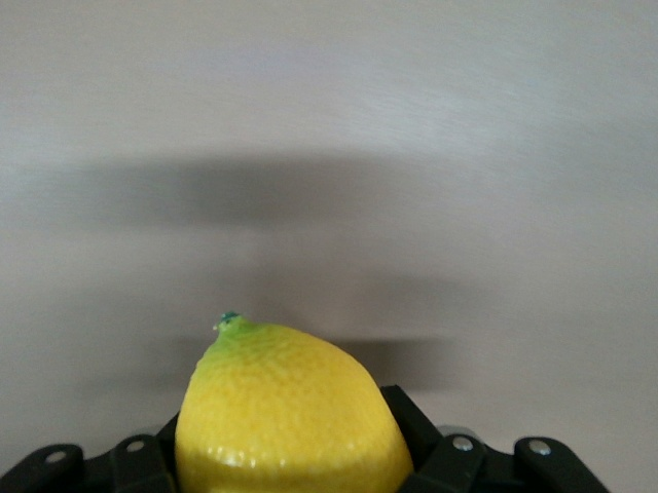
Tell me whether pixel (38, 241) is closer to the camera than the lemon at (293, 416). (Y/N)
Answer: N
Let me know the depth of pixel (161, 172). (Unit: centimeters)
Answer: 16.8 cm
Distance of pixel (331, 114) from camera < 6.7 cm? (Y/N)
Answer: N
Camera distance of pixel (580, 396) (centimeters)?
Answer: 18.1 cm
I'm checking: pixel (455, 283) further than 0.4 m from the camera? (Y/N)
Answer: N
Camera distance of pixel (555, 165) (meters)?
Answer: 0.159 m
